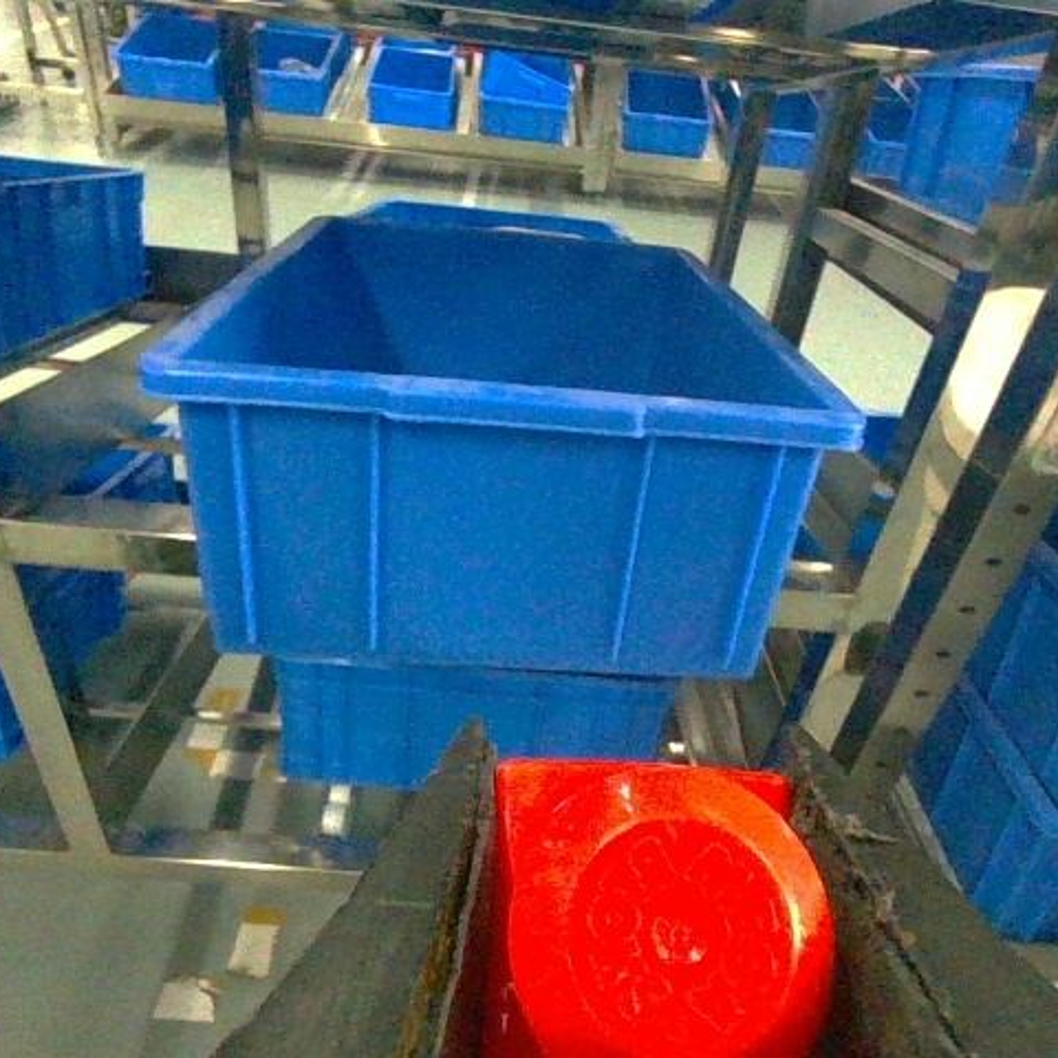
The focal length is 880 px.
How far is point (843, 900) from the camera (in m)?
0.07
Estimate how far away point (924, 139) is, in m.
1.19
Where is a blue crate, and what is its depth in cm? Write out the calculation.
Position in the image: (441, 474)
Endpoints: (183, 433), (817, 460)
Size in pixels = √((817 − 183)² + (460 − 433)²) = 635 px
Real size ≈ 31.6 cm
Distance from the camera = focal length × real size / size in pixels = 880 × 31.6 / 635 = 43.8 cm
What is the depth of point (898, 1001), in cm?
6.3
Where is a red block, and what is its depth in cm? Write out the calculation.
Position in the image: (662, 920)
Endpoints: (494, 908), (829, 917)
Size in pixels = √((829 − 494)² + (917 − 908)²) = 335 px
Real size ≈ 2.8 cm
Distance from the camera = focal length × real size / size in pixels = 880 × 2.8 / 335 = 7.4 cm
